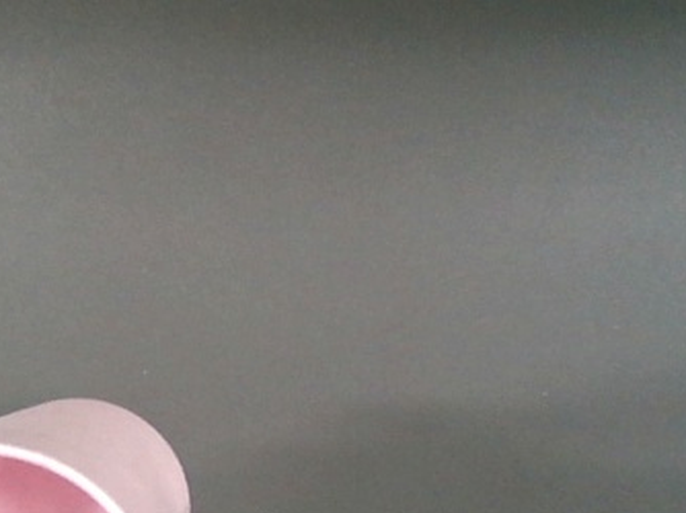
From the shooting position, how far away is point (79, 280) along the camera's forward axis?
1.292 feet

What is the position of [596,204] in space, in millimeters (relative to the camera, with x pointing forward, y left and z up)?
(414, -124, 25)

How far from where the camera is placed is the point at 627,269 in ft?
1.36

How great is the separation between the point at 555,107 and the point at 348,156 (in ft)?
0.34

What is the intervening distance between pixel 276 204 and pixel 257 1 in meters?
0.10

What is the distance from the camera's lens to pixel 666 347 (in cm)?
41.8

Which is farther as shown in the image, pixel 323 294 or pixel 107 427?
pixel 323 294

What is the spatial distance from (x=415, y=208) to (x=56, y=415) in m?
0.25

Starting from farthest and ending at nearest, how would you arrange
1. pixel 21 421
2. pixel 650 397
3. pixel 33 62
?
pixel 650 397 > pixel 33 62 > pixel 21 421

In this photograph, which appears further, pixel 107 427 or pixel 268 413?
pixel 268 413

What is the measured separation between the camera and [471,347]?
41.0 cm

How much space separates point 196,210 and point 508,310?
0.17 metres

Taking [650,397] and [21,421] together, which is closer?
[21,421]

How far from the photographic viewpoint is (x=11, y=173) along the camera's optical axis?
390 millimetres

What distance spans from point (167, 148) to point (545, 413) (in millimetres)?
233

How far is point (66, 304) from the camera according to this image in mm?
394

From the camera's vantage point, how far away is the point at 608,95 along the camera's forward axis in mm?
413

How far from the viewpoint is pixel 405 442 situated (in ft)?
1.34

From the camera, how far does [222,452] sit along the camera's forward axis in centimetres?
40.2

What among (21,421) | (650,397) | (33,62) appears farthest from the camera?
(650,397)

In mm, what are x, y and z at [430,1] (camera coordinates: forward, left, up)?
(404, -42, 125)

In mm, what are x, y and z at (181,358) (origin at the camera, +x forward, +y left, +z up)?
(399, 83, -52)

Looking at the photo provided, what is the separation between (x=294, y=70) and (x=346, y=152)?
48mm
